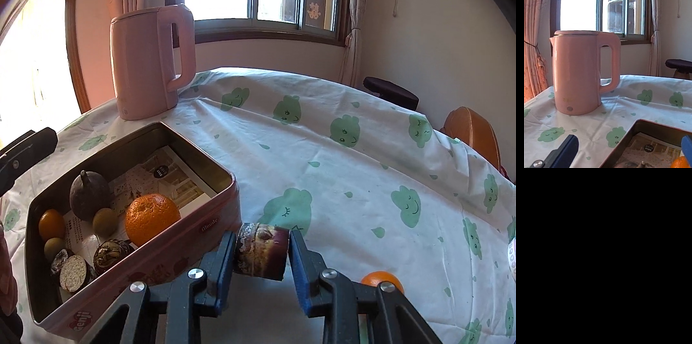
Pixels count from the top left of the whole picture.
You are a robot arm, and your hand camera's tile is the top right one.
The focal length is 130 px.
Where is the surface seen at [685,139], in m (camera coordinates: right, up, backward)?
(0.064, -0.046, -0.089)

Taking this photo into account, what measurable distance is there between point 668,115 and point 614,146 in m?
0.162

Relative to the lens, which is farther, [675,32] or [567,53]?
[675,32]

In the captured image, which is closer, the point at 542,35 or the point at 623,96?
the point at 623,96

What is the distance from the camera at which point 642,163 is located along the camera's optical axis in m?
0.129

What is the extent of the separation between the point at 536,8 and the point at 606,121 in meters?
0.832

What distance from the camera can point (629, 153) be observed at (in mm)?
205

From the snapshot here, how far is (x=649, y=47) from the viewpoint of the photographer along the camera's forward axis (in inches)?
87.15

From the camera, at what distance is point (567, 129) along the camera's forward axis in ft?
0.911

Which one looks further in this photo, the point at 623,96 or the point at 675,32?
the point at 675,32

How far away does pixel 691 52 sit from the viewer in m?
2.024

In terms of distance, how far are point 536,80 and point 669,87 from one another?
0.797m

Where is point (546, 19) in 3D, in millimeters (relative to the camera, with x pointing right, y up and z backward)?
(-482, 495, -832)

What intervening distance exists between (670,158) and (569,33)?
330 mm

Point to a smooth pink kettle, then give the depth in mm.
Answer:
[581, 72], 318 mm

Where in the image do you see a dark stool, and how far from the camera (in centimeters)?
[682, 66], 173.1 centimeters

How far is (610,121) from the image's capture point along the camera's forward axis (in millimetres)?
301

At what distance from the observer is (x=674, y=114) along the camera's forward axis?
30.2 centimetres

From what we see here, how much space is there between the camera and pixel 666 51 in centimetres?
232.2
